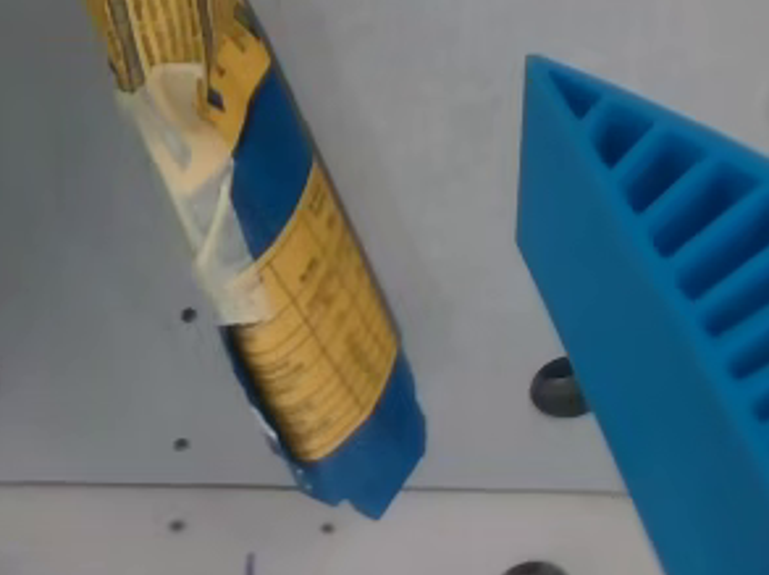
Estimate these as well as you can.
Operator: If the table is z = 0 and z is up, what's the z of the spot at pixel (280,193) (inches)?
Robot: Its height is 1.1 in.
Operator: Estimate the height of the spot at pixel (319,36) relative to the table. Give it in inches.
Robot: Its height is 0.0 in.
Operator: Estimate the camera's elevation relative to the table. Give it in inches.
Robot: The camera is at 11.5 in.
